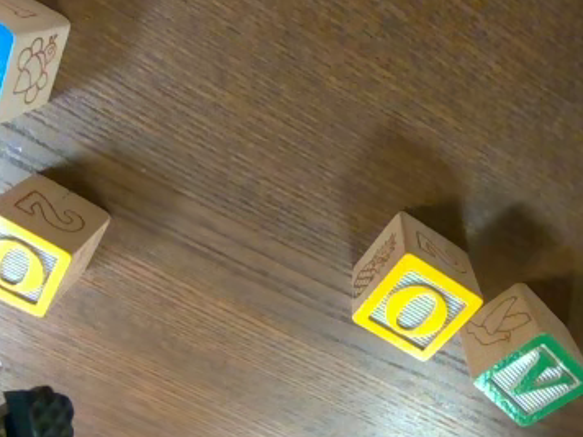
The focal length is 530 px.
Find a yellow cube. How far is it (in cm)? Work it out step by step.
Location: (38, 228)
Edges: (0, 299), (59, 186)
Span in the image = √((59 - 0)² + (299 - 186)²) = 127 px
Physical span ≈ 4.2 cm
Distance from the camera = focal length × physical span / span in the image = 530 × 4.2 / 127 = 17.5 cm
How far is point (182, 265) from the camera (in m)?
0.199
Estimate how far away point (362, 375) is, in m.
0.217
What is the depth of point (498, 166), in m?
0.175
